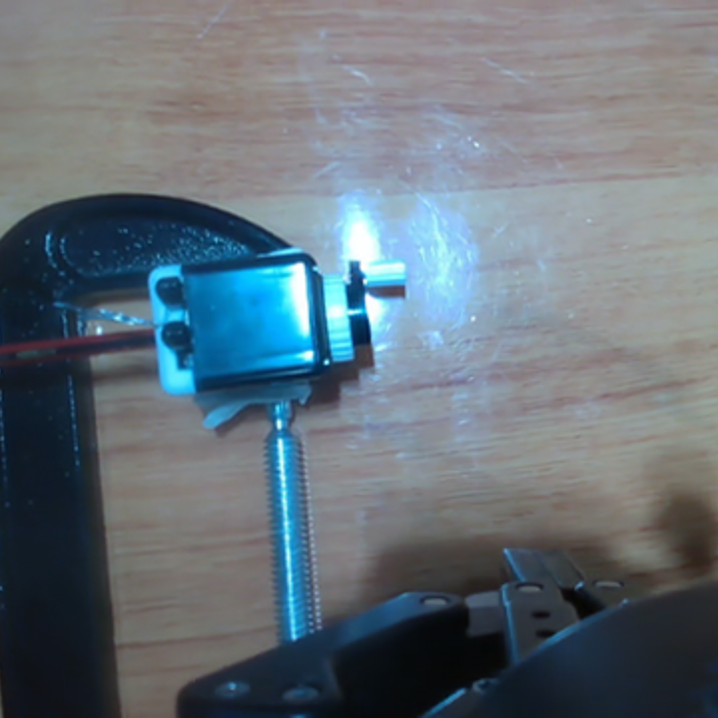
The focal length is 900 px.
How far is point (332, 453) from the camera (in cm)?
38.8
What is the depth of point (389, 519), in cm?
38.7
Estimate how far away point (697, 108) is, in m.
0.390
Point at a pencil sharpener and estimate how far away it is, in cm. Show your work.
Position in the image: (260, 320)
Opposite edges: (157, 330), (363, 309)
Size in pixels = √((363 - 157)² + (330 - 309)²) = 207 px
Real size ≈ 7.5 cm
Distance = focal length × real size / size in pixels = 900 × 7.5 / 207 = 32.6 cm
